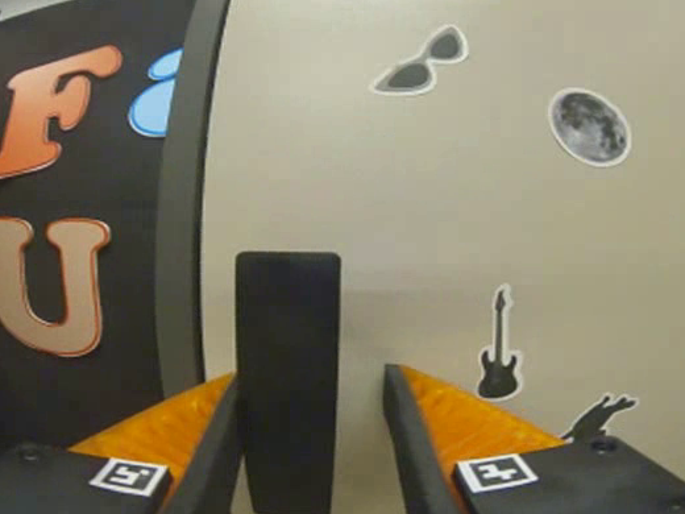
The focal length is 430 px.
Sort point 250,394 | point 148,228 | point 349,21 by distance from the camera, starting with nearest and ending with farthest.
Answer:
point 250,394 → point 349,21 → point 148,228

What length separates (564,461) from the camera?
0.075 metres

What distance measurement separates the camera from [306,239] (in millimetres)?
168

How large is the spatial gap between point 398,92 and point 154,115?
56.1 centimetres

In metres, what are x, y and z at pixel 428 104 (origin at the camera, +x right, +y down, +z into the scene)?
(0.037, -0.073, 0.170)

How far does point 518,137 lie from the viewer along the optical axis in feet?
0.561

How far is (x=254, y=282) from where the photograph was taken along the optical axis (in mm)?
123

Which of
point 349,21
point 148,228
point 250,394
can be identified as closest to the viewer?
point 250,394

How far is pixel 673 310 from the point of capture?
198 millimetres

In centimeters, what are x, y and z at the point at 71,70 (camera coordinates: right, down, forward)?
(-49.1, -38.2, 60.1)

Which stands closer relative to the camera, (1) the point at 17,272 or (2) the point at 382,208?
(2) the point at 382,208

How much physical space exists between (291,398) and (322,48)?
0.166 meters

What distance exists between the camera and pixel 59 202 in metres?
0.592

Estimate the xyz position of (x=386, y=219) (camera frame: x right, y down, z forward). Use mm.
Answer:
(17, -16, 165)

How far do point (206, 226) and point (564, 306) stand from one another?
17.2 centimetres

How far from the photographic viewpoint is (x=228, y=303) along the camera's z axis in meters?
0.164

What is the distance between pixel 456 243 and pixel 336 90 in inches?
3.49

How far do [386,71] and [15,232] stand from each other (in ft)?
2.362

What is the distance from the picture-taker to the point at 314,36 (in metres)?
0.175

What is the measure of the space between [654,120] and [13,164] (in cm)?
87.0

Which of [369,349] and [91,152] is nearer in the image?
[369,349]

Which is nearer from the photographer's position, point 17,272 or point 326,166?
point 326,166

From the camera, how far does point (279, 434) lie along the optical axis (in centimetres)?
12.6
